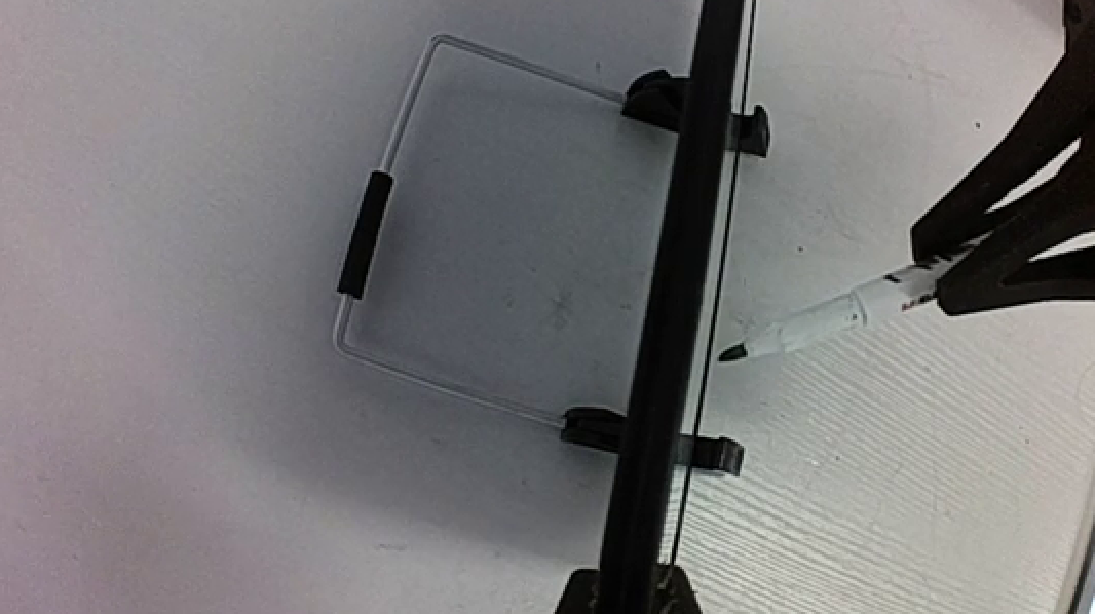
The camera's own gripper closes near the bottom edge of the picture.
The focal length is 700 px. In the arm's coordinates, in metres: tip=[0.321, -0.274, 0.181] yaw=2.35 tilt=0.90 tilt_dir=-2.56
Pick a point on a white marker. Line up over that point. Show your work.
White marker: pixel (878, 300)
Where the gripper would land: (526, 553)
Gap right in the picture ~ 0.065 m
Gap up in the picture ~ 0.058 m
Picture right, in the arm's axes = (cos(yaw), sin(yaw)) = (cos(2.35), sin(2.35)) = (-0.703, 0.711)
Picture up, in the arm's axes = (-sin(yaw), cos(yaw)) = (-0.711, -0.703)
Move = gap right * picture right + gap up * picture up = 0.065 * (-0.703, 0.711) + 0.058 * (-0.711, -0.703) = (-0.087, 0.005) m
Target = tip + move = (0.321, -0.274) + (-0.087, 0.005) = (0.234, -0.269) m
Length of the move = sqrt((-0.087)**2 + 0.005**2) = 0.087 m
Lined up before moving (within 0.02 m)? 0.087 >= 0.02, so no
